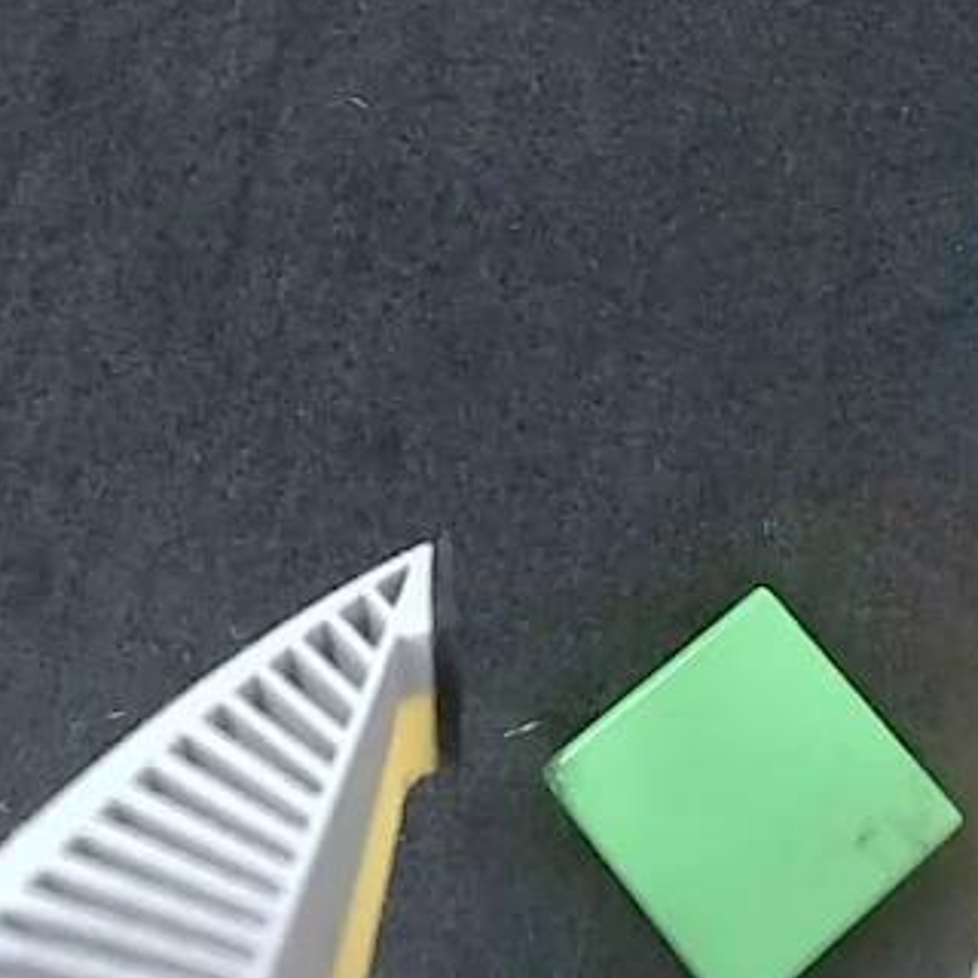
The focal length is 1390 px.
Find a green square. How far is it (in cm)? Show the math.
Location: (753, 799)
Edge pixels: (635, 903), (870, 704)
Apparent span = √((870 − 635)² + (903 − 704)²) = 308 px
True span ≈ 3.6 cm
Distance = focal length × true span / apparent span = 1390 × 3.6 / 308 = 16.2 cm
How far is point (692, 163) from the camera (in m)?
0.20
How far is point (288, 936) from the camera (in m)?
0.09
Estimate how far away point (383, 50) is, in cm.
20.9
